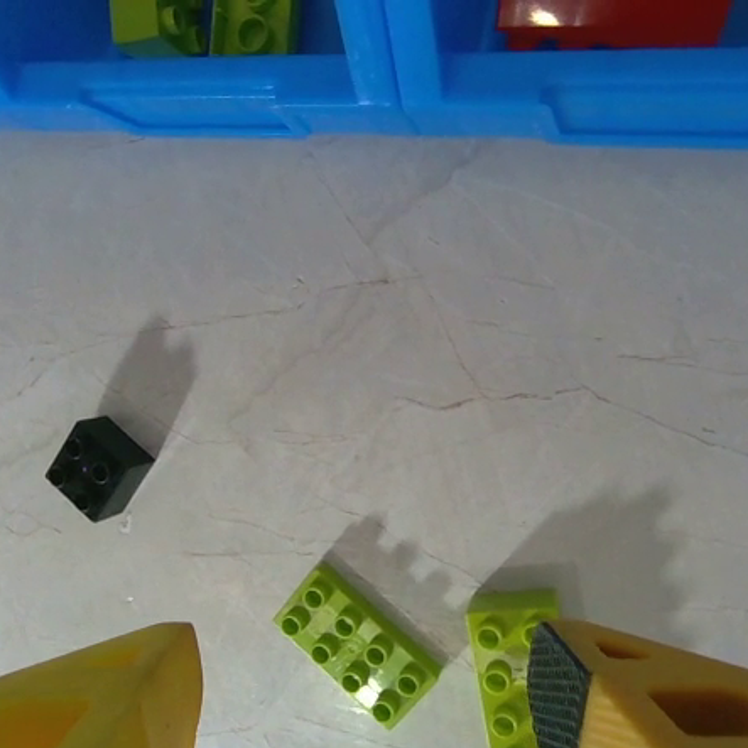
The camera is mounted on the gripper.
[INFO] L/R of the red lego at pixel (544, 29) w.r.t. gripper: right
[INFO] the lime brick at pixel (384, 667) lateral displacement relative to the gripper: 1 centimeter right
[INFO] sensor-to-lime brick at pixel (384, 667) distance: 26 centimeters
[INFO] forward reach from the gripper tips to the red lego: 17 centimeters
[INFO] the red lego vertical alignment error from the tool axis, hand camera: 9 centimeters up
